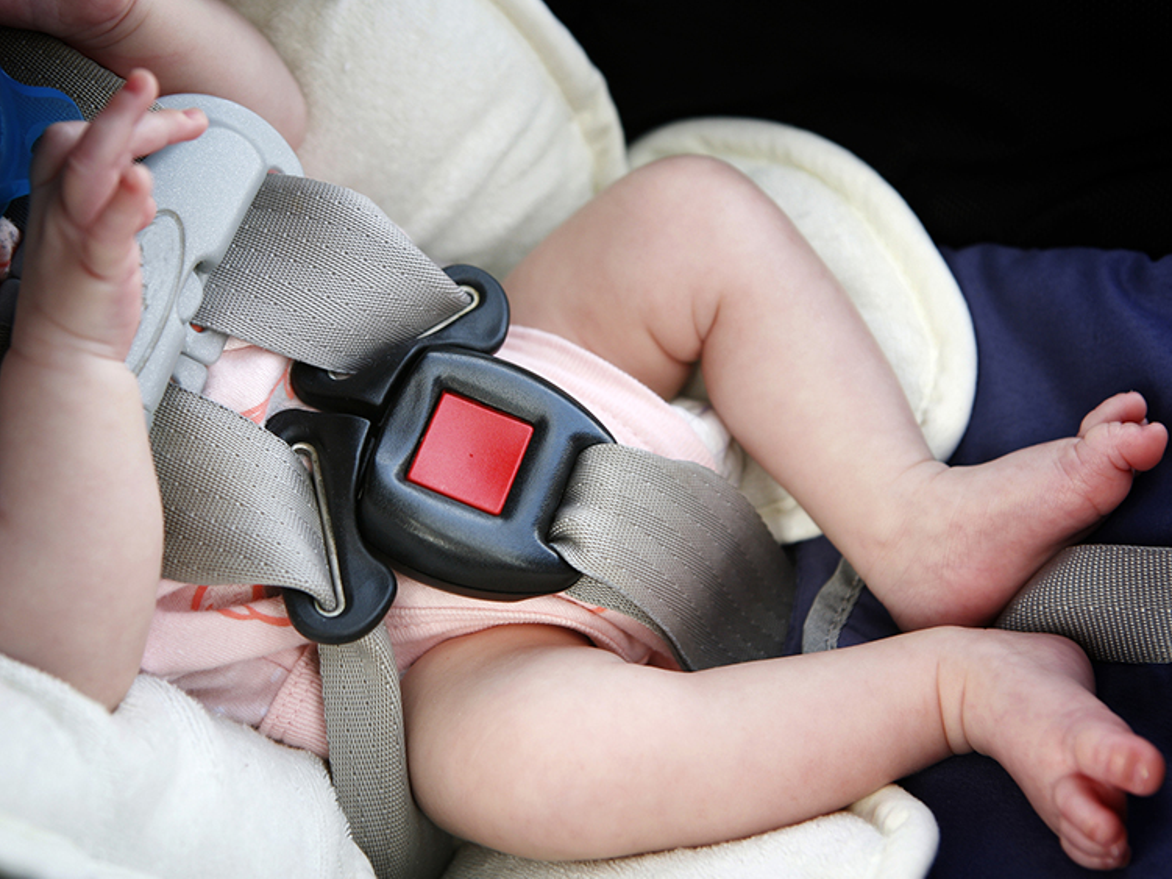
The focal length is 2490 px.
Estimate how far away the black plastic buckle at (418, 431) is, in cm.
64.0
